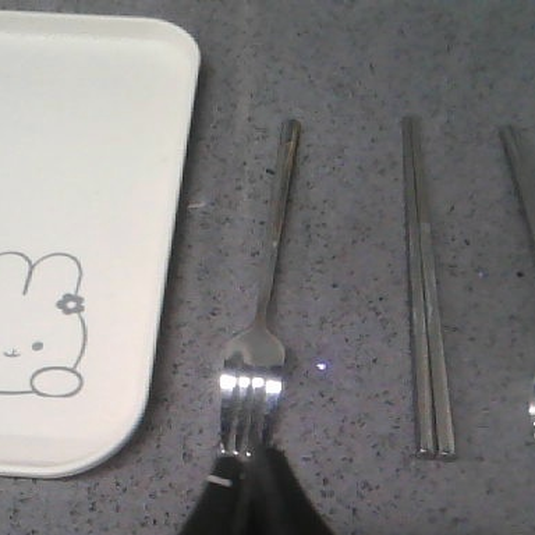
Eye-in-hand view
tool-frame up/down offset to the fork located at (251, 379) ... 0.05 m down
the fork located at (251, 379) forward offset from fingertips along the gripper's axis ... 0.15 m
